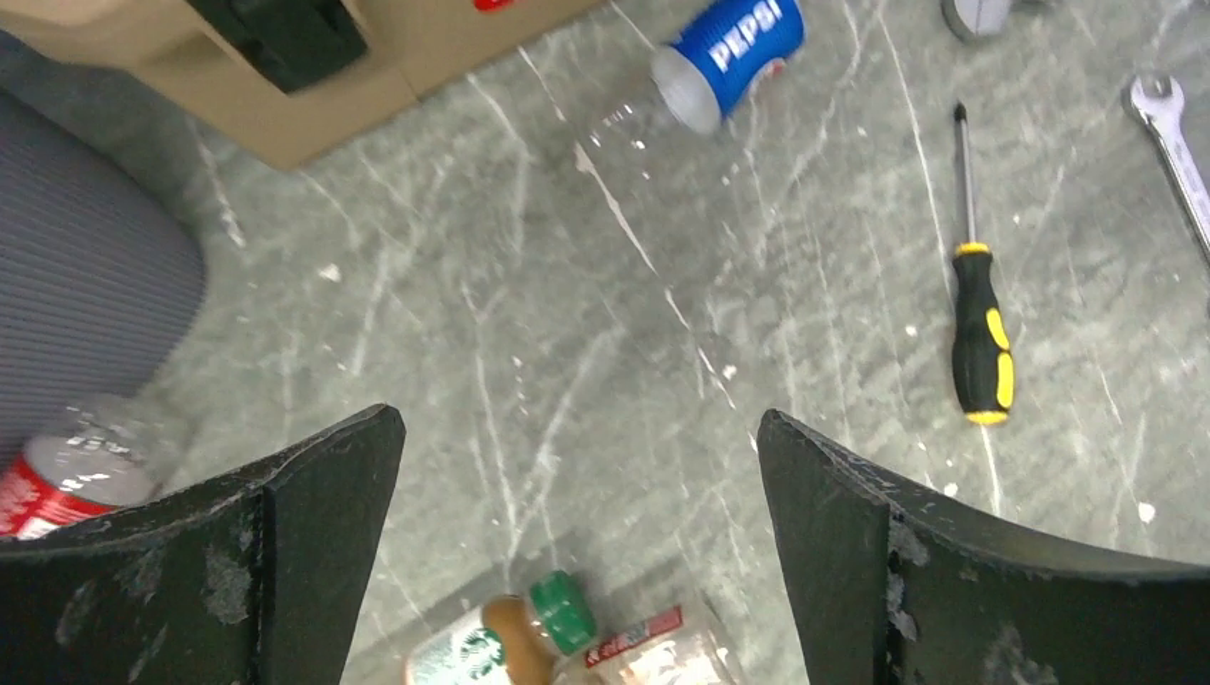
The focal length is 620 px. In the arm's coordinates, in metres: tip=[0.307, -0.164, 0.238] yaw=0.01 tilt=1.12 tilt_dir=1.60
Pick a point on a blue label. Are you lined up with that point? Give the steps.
Blue label: pixel (745, 34)
Going straight down, the gripper lands at: (610, 461)
Offset right in the image ≈ 0.077 m
Offset up in the image ≈ 0.235 m
Image right, in the arm's axes = (cos(yaw), sin(yaw)) = (cos(0.01), sin(0.01)) = (1.000, 0.010)
Image up, in the arm's axes = (-sin(yaw), cos(yaw)) = (-0.010, 1.000)
Move = offset right * image right + offset up * image up = 0.077 * (1.000, 0.010) + 0.235 * (-0.010, 1.000) = (0.075, 0.236) m
Goal = tip + move = (0.307, -0.164) + (0.075, 0.236) = (0.382, 0.072) m
Distance to move = sqrt(0.075^2 + 0.236^2) = 0.248 m
Lined up (within 0.02 m)? 0.248 >= 0.02, so no
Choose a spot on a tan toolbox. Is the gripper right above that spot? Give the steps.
Tan toolbox: pixel (291, 72)
Going straight down, the gripper lands at: (610, 461)
Offset right in the image ≈ -0.150 m
Offset up in the image ≈ 0.178 m
Image right, in the arm's axes = (cos(yaw), sin(yaw)) = (cos(0.01), sin(0.01)) = (1.000, 0.010)
Image up, in the arm's axes = (-sin(yaw), cos(yaw)) = (-0.010, 1.000)
Move = offset right * image right + offset up * image up = -0.150 * (1.000, 0.010) + 0.178 * (-0.010, 1.000) = (-0.152, 0.176) m
Goal = tip + move = (0.307, -0.164) + (-0.152, 0.176) = (0.155, 0.012) m
Distance to move = sqrt((-0.152)^2 + 0.176^2) = 0.233 m
Lined up (within 0.02 m)? 0.233 >= 0.02, so no
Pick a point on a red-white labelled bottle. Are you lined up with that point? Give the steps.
Red-white labelled bottle: pixel (94, 467)
Going straight down, the gripper lands at: (610, 461)
Offset right in the image ≈ -0.274 m
Offset up in the image ≈ -0.007 m
Image right, in the arm's axes = (cos(yaw), sin(yaw)) = (cos(0.01), sin(0.01)) = (1.000, 0.010)
Image up, in the arm's axes = (-sin(yaw), cos(yaw)) = (-0.010, 1.000)
Move = offset right * image right + offset up * image up = -0.274 * (1.000, 0.010) + (-0.007) * (-0.010, 1.000) = (-0.274, -0.010) m
Goal = tip + move = (0.307, -0.164) + (-0.274, -0.010) = (0.033, -0.174) m
Distance to move = sqrt((-0.274)^2 + (-0.010)^2) = 0.274 m
Lined up (within 0.02 m)? 0.274 >= 0.02, so no
